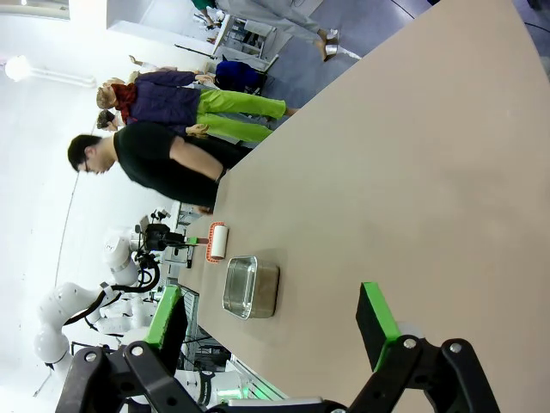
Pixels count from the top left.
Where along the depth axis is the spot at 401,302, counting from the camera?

12.9 in

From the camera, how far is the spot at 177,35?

153.9 in

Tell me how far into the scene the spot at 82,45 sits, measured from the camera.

143.5 in

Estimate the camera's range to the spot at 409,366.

3.2 in

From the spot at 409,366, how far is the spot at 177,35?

191.7 in

